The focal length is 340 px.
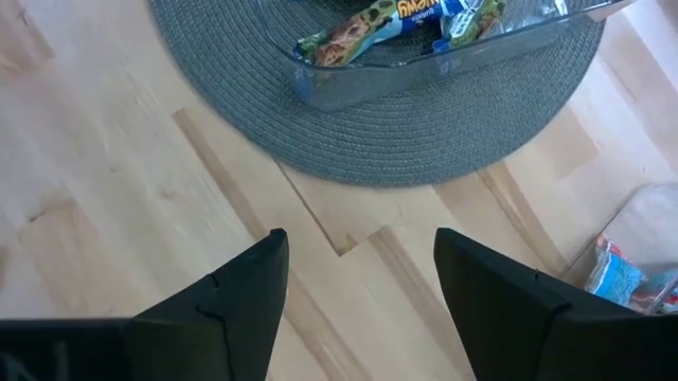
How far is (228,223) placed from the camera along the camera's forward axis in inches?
9.88

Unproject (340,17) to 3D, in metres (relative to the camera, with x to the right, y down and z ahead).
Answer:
(0.003, -0.131, 0.263)

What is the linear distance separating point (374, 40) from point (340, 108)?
0.053 metres

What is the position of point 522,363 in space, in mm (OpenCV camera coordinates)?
(36, 34, 66)

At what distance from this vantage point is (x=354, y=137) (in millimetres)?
261

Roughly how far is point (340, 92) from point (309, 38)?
0.143 ft

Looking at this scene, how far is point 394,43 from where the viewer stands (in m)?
0.263

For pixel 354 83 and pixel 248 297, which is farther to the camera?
pixel 354 83

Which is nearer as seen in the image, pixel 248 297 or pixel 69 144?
pixel 248 297

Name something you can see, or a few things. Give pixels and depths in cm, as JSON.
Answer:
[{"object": "grey mat", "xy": [424, 128], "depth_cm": 26.5}]

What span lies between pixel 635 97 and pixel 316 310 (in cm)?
30.9

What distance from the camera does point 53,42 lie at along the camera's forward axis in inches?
9.76

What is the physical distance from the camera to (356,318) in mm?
255

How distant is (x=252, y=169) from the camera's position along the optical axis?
10.01 inches

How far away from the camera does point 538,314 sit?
61 millimetres

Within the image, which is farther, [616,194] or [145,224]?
[616,194]

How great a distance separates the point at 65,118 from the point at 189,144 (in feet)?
0.294

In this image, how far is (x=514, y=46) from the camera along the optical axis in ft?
0.876
